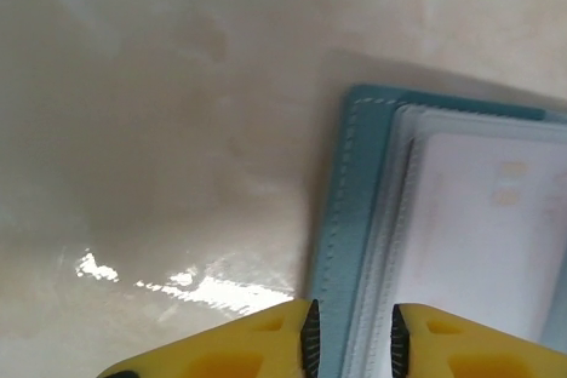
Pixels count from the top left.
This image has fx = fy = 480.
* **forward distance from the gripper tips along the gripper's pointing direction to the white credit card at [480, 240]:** 3.4 cm
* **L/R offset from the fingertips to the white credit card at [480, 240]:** 3.3 cm to the right
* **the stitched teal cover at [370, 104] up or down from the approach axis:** up
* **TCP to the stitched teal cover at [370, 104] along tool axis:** 3.1 cm
